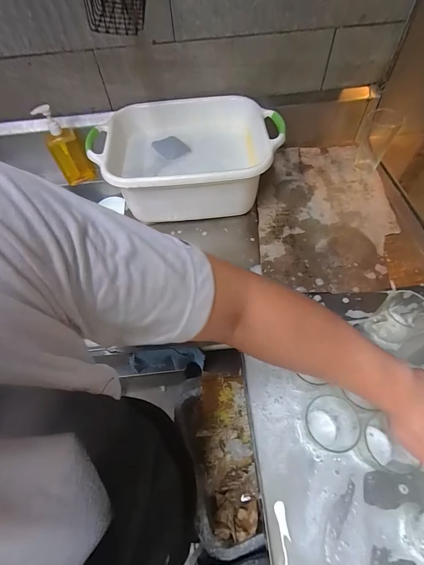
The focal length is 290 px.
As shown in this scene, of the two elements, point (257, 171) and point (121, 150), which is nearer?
point (257, 171)

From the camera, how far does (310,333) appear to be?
0.977ft

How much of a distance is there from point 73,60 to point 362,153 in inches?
32.97

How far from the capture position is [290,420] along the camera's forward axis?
510mm

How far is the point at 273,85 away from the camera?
787mm

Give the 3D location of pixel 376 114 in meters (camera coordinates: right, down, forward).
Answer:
(0.449, -0.459, 0.789)

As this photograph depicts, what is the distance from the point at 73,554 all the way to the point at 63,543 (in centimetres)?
1.6

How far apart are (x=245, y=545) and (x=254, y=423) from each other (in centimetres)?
34.4

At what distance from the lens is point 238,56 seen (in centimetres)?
69.6

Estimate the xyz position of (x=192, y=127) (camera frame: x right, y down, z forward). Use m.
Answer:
(-0.057, -0.443, 0.823)

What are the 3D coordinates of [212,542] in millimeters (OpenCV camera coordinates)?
(1, 569, 622)

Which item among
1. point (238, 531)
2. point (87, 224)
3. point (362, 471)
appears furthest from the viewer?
point (238, 531)

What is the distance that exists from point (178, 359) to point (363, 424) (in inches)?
17.57

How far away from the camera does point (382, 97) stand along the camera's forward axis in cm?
81.2

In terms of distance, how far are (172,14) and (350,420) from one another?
1035 millimetres

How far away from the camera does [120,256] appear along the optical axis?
0.204m

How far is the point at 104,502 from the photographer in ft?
0.613

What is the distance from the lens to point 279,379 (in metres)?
0.549

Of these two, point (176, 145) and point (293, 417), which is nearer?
point (293, 417)

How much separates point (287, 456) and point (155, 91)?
3.276ft

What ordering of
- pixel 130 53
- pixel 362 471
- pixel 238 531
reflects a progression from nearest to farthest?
pixel 362 471, pixel 238 531, pixel 130 53

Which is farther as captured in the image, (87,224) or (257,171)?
(257,171)

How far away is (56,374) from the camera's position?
175 mm
